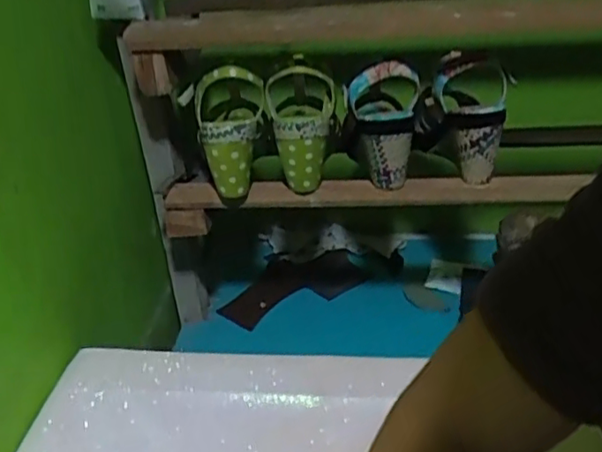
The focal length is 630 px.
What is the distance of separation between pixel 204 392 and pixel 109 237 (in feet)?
1.084

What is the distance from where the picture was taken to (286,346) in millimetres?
891

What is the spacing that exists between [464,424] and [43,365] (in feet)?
1.458

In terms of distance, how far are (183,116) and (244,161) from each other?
0.365 feet

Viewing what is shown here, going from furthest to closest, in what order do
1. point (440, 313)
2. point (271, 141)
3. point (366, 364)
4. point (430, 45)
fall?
point (440, 313)
point (271, 141)
point (430, 45)
point (366, 364)

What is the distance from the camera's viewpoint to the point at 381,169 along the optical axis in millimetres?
691

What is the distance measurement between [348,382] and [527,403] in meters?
0.318

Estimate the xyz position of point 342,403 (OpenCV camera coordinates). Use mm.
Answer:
(39, 165, 589)

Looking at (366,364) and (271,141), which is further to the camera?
(271,141)

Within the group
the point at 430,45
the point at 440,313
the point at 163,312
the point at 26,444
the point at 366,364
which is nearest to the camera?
the point at 26,444

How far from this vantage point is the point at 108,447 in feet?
1.861

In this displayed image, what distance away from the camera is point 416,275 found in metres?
0.973

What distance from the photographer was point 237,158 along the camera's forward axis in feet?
2.249

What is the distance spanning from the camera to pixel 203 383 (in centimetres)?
61.8

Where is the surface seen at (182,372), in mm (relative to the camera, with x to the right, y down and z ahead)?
(-118, 145, 631)

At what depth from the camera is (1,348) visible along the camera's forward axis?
0.572 m

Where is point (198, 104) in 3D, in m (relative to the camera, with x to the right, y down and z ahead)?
(-0.116, -0.137, 0.716)

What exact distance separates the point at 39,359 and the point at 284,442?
246 millimetres

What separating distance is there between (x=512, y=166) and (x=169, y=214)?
42.8 cm

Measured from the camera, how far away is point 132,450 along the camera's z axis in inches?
22.38

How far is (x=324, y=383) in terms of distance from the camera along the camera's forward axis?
0.609 m

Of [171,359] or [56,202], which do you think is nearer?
[171,359]

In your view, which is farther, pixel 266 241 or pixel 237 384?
pixel 266 241
